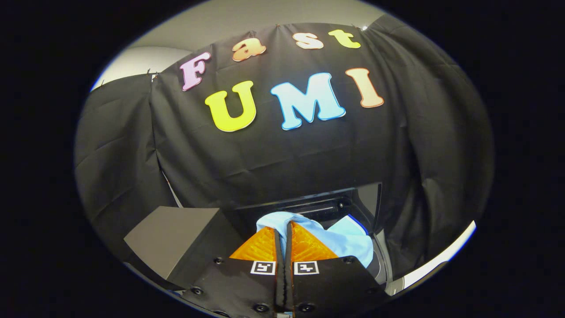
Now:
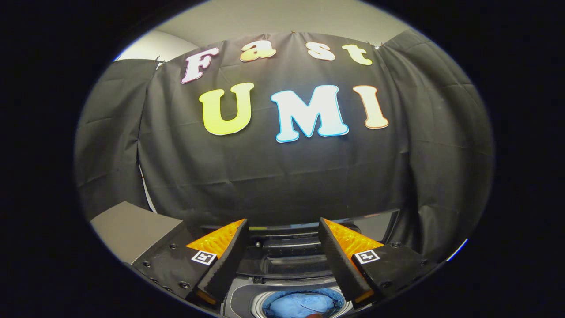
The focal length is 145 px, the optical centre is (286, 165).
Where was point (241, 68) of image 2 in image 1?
[237, 68]
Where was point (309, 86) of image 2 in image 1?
[303, 76]
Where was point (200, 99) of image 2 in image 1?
[206, 102]
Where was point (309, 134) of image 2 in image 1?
[310, 119]
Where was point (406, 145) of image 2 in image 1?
[404, 119]
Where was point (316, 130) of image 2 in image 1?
[316, 115]
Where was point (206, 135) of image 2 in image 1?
[219, 134]
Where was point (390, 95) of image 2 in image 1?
[383, 74]
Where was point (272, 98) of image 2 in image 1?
[271, 91]
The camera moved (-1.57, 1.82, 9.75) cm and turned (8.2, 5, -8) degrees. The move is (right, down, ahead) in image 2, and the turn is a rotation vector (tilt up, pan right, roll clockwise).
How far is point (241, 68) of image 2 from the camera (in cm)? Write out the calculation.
Match in image 1: (237, 68)
Lens distortion: too large to triangulate
Depth by eye: about 63.3 cm
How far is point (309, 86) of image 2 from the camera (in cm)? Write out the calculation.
Match in image 1: (303, 76)
Lens distortion: too large to triangulate
Depth by eye: about 63.9 cm
